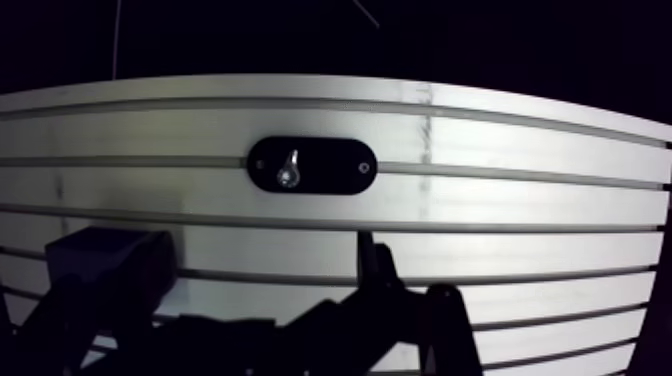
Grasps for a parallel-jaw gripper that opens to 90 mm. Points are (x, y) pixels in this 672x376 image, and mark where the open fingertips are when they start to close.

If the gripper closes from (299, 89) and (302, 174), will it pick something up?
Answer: No

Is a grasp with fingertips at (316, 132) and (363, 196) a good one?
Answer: No

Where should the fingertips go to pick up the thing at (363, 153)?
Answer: [[326, 117], [333, 210]]

